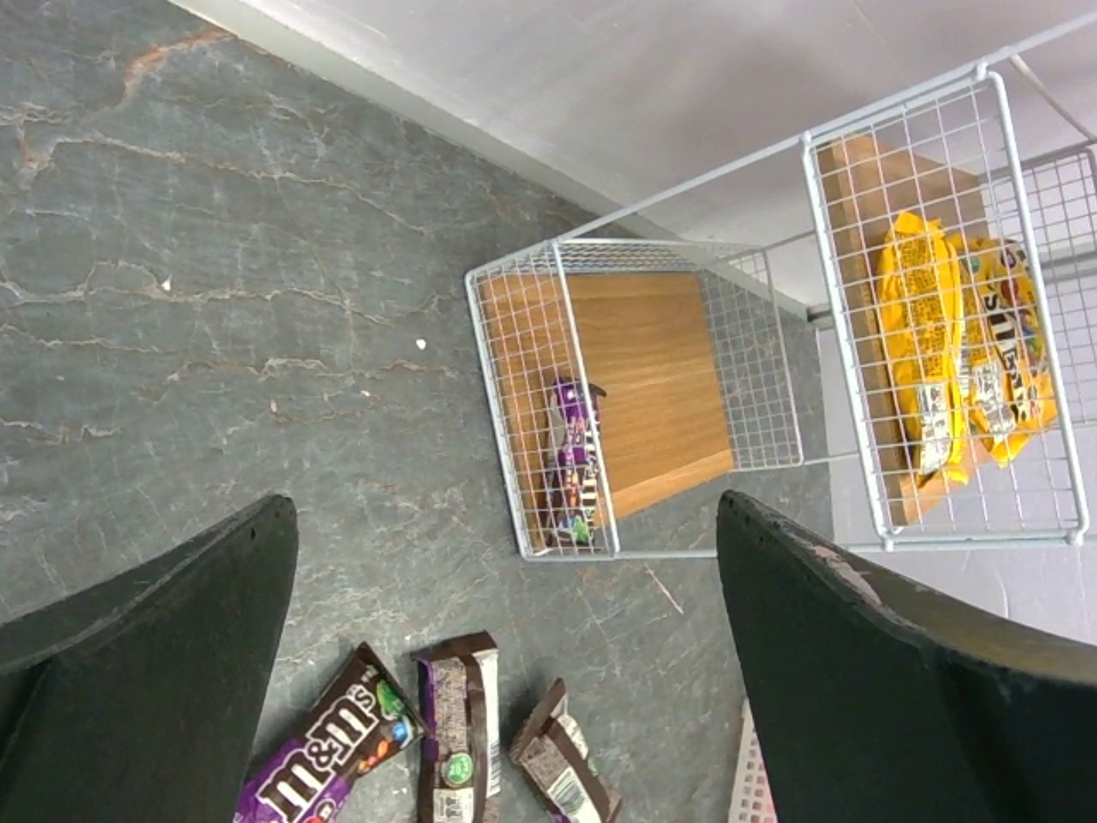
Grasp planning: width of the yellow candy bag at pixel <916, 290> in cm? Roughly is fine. 4 cm
